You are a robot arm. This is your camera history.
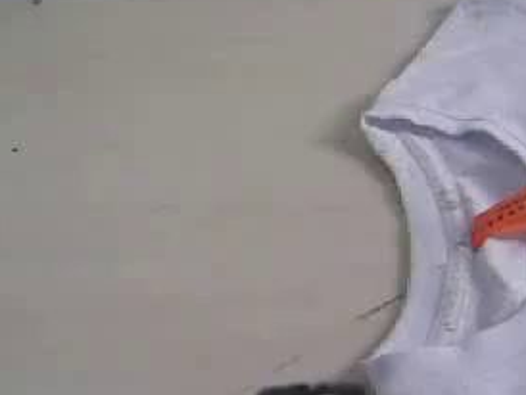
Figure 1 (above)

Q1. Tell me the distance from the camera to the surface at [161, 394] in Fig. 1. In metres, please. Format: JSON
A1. {"answer_m": 0.364}

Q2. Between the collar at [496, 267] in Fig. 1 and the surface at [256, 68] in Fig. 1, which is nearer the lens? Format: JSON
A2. {"answer": "collar at [496, 267] in Fig. 1"}

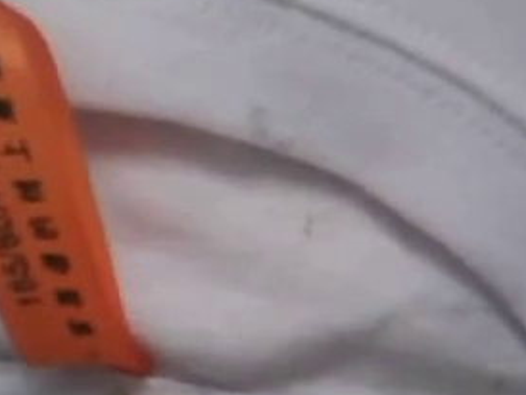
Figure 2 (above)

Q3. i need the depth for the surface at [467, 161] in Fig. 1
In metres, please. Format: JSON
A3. {"answer_m": 0.458}

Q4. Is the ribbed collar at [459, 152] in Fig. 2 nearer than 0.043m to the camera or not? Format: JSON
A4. {"answer": false}

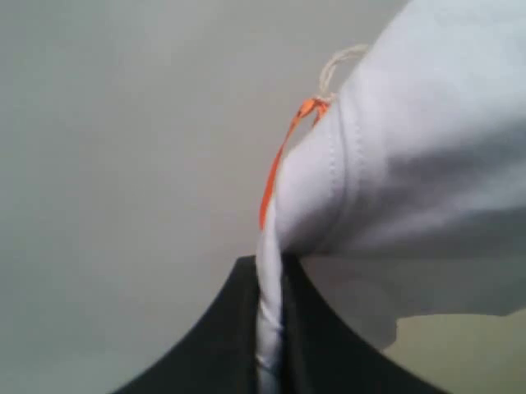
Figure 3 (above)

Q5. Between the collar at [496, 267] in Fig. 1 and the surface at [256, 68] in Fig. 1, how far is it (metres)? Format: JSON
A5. {"answer_m": 0.234}

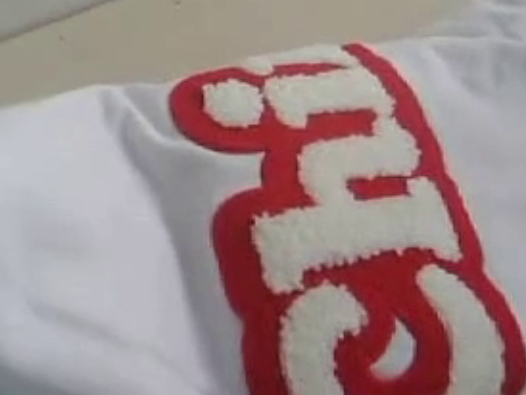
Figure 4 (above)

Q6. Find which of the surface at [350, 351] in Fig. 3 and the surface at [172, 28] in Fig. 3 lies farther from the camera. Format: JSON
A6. {"answer": "surface at [172, 28] in Fig. 3"}

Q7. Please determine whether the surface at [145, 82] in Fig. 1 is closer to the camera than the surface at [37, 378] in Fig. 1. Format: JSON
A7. {"answer": false}

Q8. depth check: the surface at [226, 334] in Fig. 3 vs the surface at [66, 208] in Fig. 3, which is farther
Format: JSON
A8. {"answer": "surface at [66, 208] in Fig. 3"}

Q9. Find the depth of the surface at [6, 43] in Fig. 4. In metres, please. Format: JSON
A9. {"answer_m": 0.366}

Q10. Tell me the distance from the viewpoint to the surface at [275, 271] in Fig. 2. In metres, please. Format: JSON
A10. {"answer_m": 0.111}

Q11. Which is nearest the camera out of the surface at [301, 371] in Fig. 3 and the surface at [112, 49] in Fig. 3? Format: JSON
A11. {"answer": "surface at [301, 371] in Fig. 3"}

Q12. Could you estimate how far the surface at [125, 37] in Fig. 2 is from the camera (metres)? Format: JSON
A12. {"answer_m": 0.106}

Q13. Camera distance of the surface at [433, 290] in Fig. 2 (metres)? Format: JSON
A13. {"answer_m": 0.109}

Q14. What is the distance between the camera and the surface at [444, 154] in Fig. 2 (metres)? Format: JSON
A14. {"answer_m": 0.107}

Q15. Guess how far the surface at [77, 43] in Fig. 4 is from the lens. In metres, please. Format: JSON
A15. {"answer_m": 0.375}

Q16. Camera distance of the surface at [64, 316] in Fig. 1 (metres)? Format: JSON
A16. {"answer_m": 0.409}

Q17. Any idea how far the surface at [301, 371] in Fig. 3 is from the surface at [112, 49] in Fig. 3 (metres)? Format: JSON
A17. {"answer_m": 0.395}

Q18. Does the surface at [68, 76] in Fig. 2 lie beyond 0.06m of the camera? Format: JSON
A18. {"answer": true}

